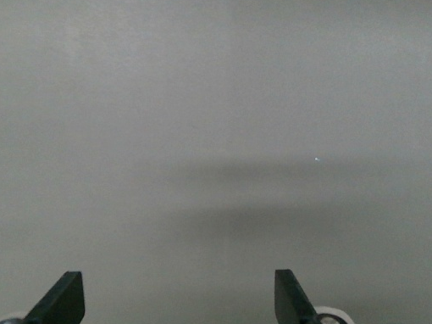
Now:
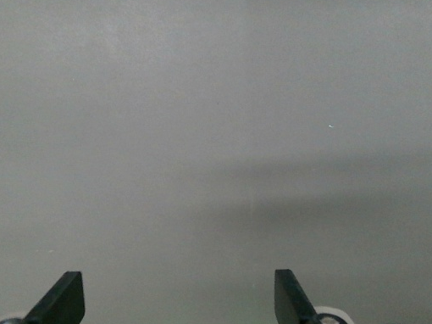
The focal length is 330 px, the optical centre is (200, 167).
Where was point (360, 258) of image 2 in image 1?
[340, 301]
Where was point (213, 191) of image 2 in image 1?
[184, 225]
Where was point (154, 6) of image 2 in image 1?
[125, 9]
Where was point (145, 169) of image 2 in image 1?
[105, 197]
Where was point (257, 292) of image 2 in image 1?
out of view
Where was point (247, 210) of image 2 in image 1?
[221, 247]
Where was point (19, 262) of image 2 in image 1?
out of view
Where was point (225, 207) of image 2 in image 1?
[196, 243]
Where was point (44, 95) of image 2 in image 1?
out of view
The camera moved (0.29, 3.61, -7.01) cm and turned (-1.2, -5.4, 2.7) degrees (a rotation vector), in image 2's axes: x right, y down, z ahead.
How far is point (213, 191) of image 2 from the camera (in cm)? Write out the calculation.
Same point in image 1: (184, 225)
Lens distortion: small
Without the rotation = (184, 225) rotated by (1.2, 5.4, -2.7) degrees = (218, 218)
Parallax in y = 218 - 191 = 27 px
Pixels from centre = 218 - 167 = 51 px
Depth = (focal length · move down - pixels from centre · move ahead) / parallax = (330 · 3.61 - 51 · (-7.01)) / 27 = (1191.3 - (-357.51)) / 27 = 1548.81 / 27 = 57.4 cm
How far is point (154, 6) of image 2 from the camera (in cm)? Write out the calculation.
Same point in image 1: (125, 9)
Lens distortion: small
Without the rotation = (125, 9) rotated by (1.2, 5.4, -2.7) degrees = (149, 6)
Parallax in x = 149 - 154 = -5 px, too small to triangulate
Depth ≈ 50.3 cm
